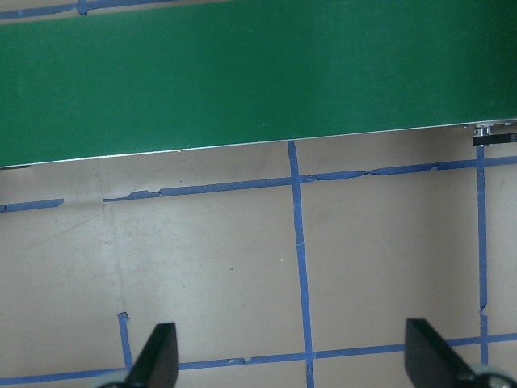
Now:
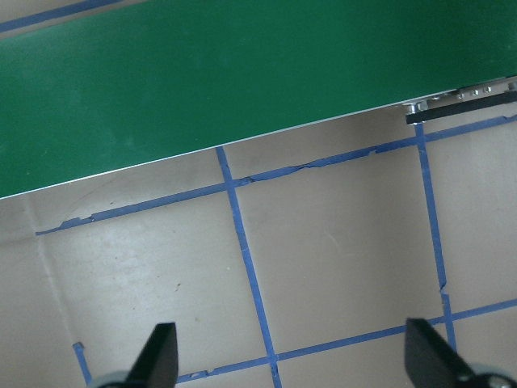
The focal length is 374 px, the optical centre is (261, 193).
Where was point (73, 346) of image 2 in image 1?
[119, 315]
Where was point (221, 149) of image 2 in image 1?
[293, 144]
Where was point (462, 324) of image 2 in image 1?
[496, 347]
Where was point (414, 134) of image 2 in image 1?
[474, 157]
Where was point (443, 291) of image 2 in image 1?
[482, 312]
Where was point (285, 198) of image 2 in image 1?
[346, 200]
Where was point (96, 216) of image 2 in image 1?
[164, 191]
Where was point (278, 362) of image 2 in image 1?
[314, 360]
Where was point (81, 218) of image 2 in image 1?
[150, 192]
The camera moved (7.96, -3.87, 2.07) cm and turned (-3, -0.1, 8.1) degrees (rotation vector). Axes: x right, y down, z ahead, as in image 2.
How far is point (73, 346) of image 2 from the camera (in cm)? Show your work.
Match in image 1: (119, 315)
Lens distortion: small
With the camera's turn undone = (119, 315) rotated by (3, 0.1, -8.1) degrees = (139, 312)
Shift in x = 139 - 73 = 66 px
Pixels from centre = 139 - 261 = -122 px
Depth = (focal length * move right - pixels from centre * move ahead) / shift = (374 * 7.96 - (-122) * 2.07) / 66 = (2977.04 - (-252.54)) / 66 = 3229.58 / 66 = 48.9 cm
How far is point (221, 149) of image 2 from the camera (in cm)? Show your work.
Match in image 1: (293, 144)
Lens distortion: small
With the camera's turn undone = (293, 144) rotated by (3, 0.1, -8.1) degrees = (285, 120)
Shift in x = 285 - 221 = 64 px
Pixels from centre = 285 - 261 = 24 px
Depth = (focal length * move right - pixels from centre * move ahead) / shift = (374 * 7.96 - 24 * 2.07) / 64 = (2977.04 - 49.68) / 64 = 2927.36 / 64 = 45.7 cm
